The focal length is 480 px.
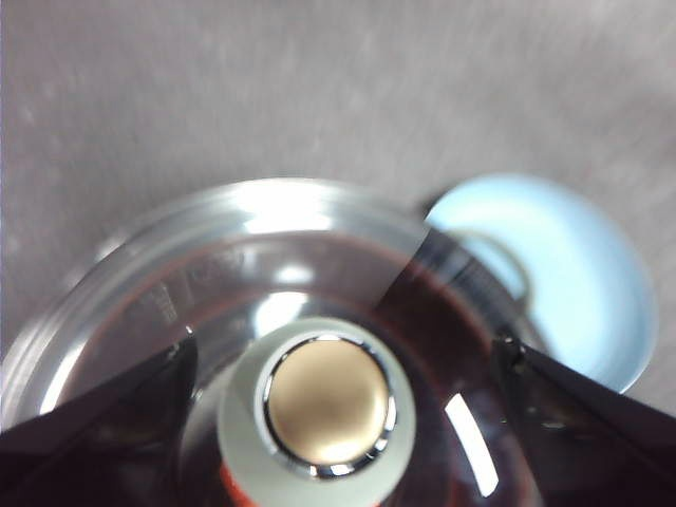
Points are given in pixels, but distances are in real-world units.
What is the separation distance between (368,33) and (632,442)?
533mm

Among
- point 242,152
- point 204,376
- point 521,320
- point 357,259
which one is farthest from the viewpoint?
point 242,152

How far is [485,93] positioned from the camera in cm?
52.1

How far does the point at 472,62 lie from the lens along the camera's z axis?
541mm

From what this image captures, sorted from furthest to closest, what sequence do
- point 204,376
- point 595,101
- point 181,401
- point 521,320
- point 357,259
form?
point 595,101
point 204,376
point 357,259
point 521,320
point 181,401

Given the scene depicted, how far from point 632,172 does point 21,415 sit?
21.62 inches

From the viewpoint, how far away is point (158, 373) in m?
0.108

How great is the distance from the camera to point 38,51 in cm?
44.6

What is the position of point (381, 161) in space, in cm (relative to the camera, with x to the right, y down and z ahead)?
(3.4, -8.8, 45.5)

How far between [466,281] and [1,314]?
315 millimetres

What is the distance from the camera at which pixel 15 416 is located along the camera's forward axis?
0.191m

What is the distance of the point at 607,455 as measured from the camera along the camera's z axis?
0.283ft

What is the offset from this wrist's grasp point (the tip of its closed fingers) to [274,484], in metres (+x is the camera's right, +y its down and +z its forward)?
(-0.024, 0.051, 0.031)

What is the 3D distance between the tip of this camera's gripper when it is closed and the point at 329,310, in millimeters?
171

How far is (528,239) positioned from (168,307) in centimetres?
32.8

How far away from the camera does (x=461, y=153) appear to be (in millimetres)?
476

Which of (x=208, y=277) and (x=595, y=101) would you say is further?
(x=595, y=101)

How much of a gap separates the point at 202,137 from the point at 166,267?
0.228 meters

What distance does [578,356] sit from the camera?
397 millimetres

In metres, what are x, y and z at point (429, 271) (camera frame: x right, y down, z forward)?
(0.047, 0.010, 0.267)

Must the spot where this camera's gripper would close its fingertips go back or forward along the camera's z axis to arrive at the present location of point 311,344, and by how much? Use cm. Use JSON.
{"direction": "forward", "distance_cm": 3.1}

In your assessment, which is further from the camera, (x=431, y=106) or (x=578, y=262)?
(x=431, y=106)

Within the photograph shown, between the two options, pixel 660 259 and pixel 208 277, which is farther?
pixel 660 259

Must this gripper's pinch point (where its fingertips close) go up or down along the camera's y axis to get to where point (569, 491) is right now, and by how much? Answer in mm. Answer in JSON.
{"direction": "down", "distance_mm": 22}

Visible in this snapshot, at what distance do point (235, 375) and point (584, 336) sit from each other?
33.2 cm

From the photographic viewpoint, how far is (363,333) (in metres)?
0.182

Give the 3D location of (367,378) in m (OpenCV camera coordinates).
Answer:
(0.007, 0.041, 0.159)
